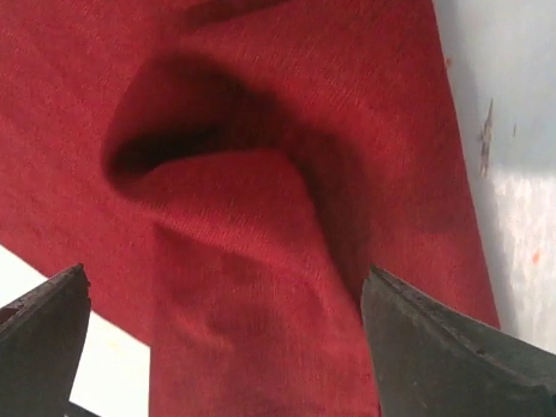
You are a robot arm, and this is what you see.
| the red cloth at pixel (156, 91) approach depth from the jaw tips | 6.5 cm. |
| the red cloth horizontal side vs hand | Left. |
